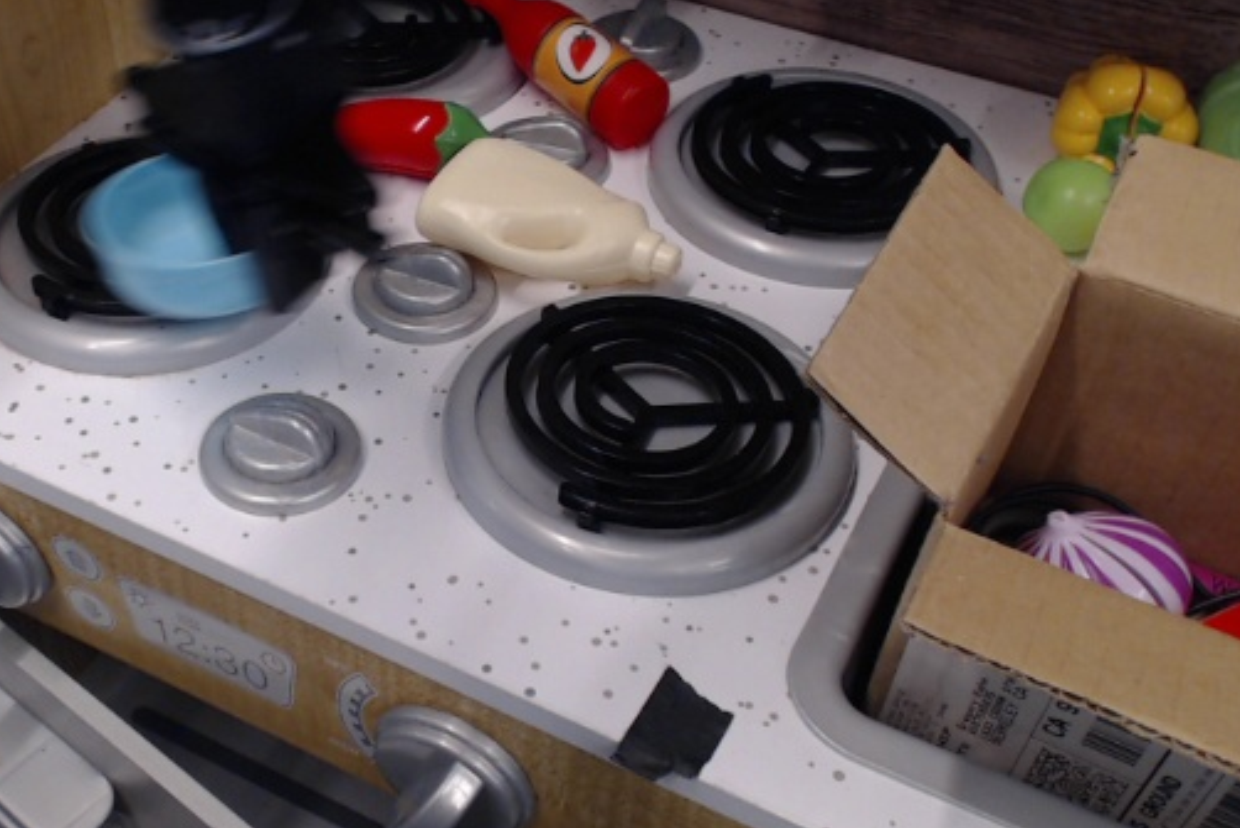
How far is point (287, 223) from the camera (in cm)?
45.0
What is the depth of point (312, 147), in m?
0.439
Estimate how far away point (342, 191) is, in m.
0.428
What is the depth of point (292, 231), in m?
0.454
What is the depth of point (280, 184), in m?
0.447
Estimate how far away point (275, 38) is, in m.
0.407
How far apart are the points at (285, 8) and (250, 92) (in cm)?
2.6
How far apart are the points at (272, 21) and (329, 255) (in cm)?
10.0
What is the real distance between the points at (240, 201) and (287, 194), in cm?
3.3
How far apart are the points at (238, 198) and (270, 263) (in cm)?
2.5
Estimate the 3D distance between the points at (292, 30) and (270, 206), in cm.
5.3
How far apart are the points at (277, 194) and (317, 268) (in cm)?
4.6
